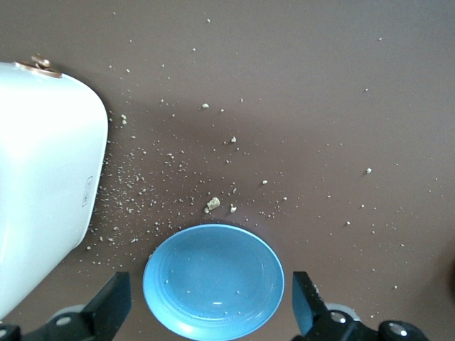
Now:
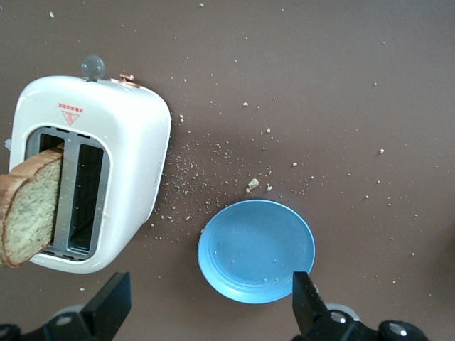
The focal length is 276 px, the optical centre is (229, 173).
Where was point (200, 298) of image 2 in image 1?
[149, 331]
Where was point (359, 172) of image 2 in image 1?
[341, 195]
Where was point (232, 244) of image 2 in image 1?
[187, 273]
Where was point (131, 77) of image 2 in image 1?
[46, 63]
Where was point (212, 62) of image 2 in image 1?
[163, 48]
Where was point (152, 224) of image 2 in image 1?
[88, 247]
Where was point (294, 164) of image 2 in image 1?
[264, 182]
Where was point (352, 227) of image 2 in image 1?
[329, 256]
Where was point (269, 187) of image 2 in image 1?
[233, 208]
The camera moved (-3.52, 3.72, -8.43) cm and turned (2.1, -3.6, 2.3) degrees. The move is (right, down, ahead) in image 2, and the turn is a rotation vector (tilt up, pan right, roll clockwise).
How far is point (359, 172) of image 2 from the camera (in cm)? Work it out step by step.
In image 1: (341, 195)
Lens distortion: small
With the camera's turn undone = (341, 195) rotated by (-2.1, 3.6, -2.3) degrees = (363, 201)
Shift in y = 201 - 172 = 29 px
Pixels from centre = 201 - 173 = 28 px
Depth = (focal length * move down - pixels from centre * move ahead) / shift = (276 * 3.72 - 28 * (-8.43)) / 29 = (1026.72 - (-236.04)) / 29 = 1262.76 / 29 = 43.5 cm
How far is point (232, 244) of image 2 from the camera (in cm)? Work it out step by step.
In image 1: (187, 273)
Lens distortion: small
With the camera's turn undone = (187, 273) rotated by (-2.1, 3.6, -2.3) degrees = (208, 285)
Shift in y = 285 - 244 = 41 px
Pixels from centre = 285 - 173 = 112 px
Depth = (focal length * move down - pixels from centre * move ahead) / shift = (276 * 3.72 - 112 * (-8.43)) / 41 = (1026.72 - (-944.16)) / 41 = 1970.88 / 41 = 48.1 cm
